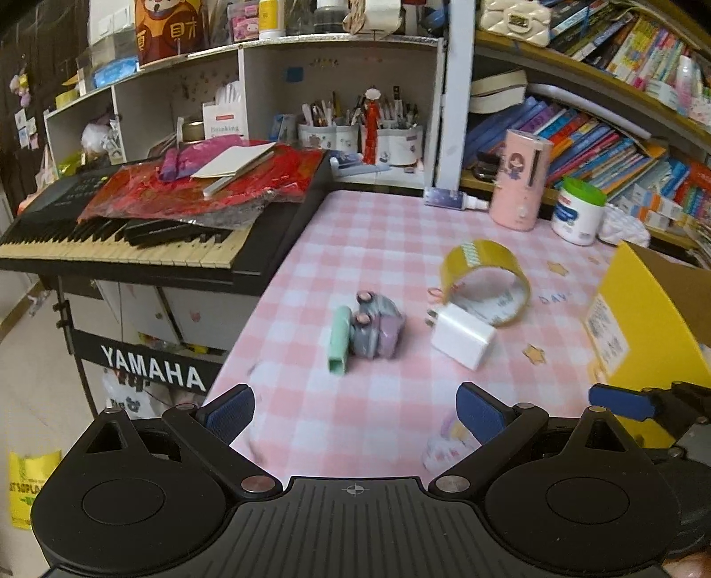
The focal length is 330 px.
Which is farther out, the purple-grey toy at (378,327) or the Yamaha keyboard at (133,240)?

The Yamaha keyboard

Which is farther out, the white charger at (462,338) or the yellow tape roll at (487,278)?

The yellow tape roll

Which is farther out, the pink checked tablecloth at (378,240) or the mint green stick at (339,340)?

The pink checked tablecloth

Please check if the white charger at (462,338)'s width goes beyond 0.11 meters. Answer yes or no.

No

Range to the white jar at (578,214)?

Approx. 45.9 centimeters

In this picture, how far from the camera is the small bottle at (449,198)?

Approx. 54.1 centimeters

